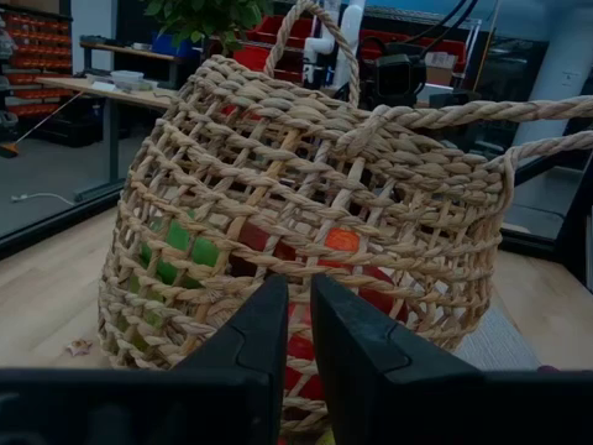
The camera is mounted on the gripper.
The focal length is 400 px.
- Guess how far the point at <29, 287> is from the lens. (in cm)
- roughly 38.3 centimeters
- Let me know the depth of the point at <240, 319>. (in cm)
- roughly 7.5 centimeters
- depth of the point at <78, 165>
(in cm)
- roughly 337.6 centimeters
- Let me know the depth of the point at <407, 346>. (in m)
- roughly 0.067 meters
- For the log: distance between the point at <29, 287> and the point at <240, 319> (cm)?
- roughly 40.5 centimeters
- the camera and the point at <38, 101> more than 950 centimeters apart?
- nope
